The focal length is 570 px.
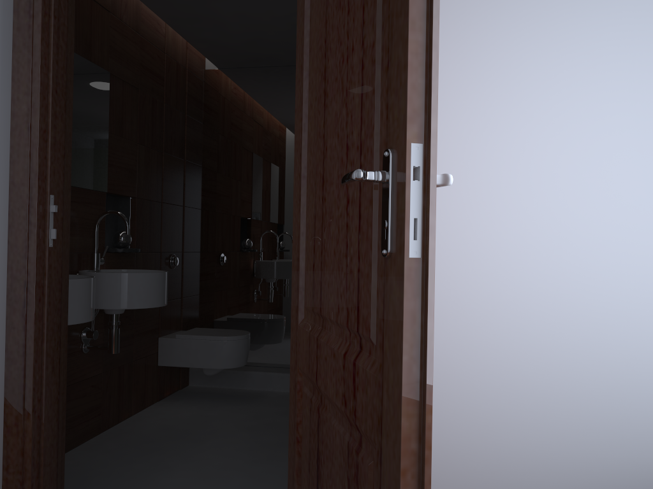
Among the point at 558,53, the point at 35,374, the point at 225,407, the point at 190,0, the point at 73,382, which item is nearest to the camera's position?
the point at 558,53

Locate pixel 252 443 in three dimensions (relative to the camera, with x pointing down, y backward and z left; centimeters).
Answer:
(101, -287, 38)

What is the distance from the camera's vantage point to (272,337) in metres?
4.09

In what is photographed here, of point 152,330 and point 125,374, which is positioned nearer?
point 125,374

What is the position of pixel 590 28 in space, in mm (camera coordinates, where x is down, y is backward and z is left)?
(-484, -1265, -591)

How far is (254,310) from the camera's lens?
4123 mm

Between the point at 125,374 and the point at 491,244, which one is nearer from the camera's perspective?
the point at 491,244

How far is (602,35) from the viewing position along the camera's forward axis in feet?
4.14

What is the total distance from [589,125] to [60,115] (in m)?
1.33

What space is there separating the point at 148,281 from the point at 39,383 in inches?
47.1

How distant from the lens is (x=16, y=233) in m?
1.46

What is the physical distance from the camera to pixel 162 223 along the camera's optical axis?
3.60 meters

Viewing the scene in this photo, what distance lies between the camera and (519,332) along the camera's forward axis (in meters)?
1.28

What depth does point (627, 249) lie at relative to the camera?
1246 mm

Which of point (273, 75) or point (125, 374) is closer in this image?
point (125, 374)

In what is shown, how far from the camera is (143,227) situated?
133 inches

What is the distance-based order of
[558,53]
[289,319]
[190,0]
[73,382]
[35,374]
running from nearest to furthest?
[558,53]
[35,374]
[73,382]
[190,0]
[289,319]

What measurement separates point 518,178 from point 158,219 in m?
2.72

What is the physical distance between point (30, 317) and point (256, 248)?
2692 mm

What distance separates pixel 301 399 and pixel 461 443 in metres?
0.39

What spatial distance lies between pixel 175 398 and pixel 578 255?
3046mm

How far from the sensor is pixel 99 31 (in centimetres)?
290

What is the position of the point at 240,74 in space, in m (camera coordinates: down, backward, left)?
(-1.25, -4.16, 0.63)
